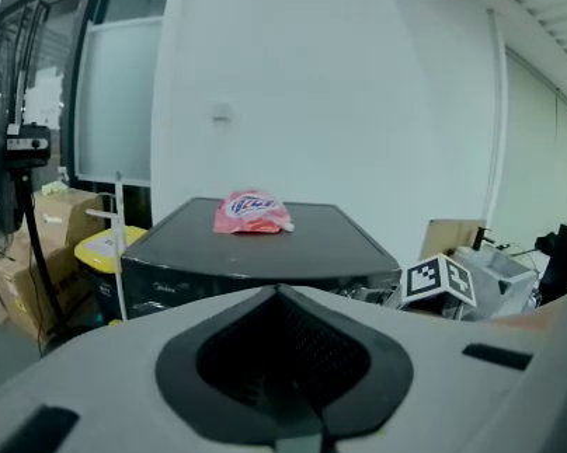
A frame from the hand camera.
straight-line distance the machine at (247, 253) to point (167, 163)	819 mm
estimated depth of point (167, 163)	968 mm
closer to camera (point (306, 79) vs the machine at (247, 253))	The machine at (247, 253)
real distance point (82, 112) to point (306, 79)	1672 mm
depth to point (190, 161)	988 mm
